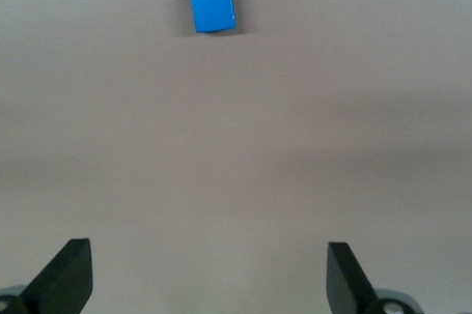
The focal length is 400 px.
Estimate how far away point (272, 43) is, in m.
0.555
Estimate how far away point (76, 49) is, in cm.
55.2
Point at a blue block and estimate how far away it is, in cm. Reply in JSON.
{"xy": [212, 11], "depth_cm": 49.8}
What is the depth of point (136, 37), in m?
0.550
